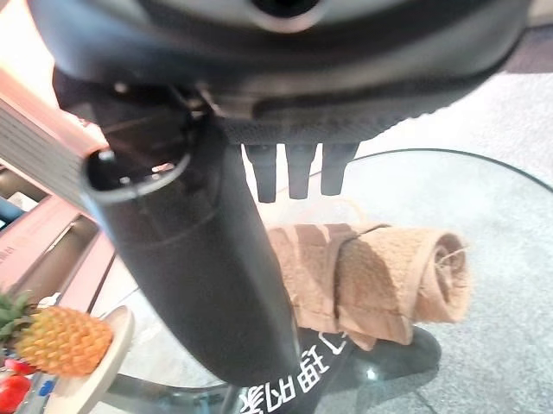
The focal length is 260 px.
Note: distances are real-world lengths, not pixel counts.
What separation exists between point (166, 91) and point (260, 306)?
2.63 inches

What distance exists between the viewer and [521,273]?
449mm

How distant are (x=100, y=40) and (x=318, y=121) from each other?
4.3 cm

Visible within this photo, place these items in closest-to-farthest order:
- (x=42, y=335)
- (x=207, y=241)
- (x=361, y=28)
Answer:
(x=361, y=28) → (x=207, y=241) → (x=42, y=335)

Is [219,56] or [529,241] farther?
[529,241]

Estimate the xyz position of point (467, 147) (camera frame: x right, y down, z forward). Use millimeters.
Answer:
(518, -180, 705)

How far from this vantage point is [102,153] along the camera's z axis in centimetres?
5.5

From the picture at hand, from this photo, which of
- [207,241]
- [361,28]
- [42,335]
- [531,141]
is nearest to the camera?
[361,28]

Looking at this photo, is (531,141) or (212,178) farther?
(531,141)

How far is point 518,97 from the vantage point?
26.87 inches

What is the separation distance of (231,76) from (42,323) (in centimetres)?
52.4

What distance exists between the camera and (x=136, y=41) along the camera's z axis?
42 millimetres

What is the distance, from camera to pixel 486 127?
27.60 inches

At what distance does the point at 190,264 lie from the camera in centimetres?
6.5

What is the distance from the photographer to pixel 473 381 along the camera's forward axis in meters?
0.397

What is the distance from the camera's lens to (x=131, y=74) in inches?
1.92

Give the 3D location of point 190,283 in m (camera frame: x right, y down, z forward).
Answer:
(-0.022, 0.018, 0.069)

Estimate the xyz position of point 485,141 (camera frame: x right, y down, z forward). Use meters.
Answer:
(0.543, -0.185, 0.674)

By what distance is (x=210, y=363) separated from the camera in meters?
0.090

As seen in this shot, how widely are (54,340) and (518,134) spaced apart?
101.3cm

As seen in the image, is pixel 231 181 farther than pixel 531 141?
No

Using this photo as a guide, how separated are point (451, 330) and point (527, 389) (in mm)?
120
